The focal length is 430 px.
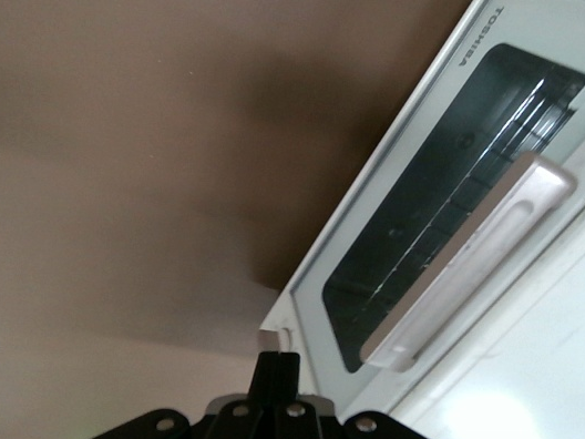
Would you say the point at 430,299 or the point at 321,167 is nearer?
the point at 430,299

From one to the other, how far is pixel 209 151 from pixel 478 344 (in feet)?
0.776

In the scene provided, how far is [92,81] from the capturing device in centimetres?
29.3

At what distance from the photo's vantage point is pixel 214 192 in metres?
0.362

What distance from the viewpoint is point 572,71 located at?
0.671ft

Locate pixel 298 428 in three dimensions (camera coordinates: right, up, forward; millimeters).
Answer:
(1, -49, 99)

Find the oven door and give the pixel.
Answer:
(396, 193)

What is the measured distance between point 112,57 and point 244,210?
0.510 ft

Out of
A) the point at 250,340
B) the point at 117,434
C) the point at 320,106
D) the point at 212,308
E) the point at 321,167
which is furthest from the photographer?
the point at 250,340

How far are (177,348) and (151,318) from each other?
0.055m

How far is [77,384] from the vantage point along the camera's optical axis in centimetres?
45.8

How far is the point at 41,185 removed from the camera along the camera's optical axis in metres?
0.326

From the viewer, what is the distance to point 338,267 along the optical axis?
350 mm

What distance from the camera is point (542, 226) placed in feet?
0.618

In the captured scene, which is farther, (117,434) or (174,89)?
(174,89)

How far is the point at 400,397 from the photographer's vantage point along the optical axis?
23.4 cm

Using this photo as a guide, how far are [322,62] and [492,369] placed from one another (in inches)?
9.27

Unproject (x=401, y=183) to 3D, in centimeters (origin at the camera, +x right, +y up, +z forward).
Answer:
(8.2, 2.7, 31.8)

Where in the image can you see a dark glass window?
[451, 167]

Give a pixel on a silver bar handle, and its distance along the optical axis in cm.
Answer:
[473,267], 19.9 cm
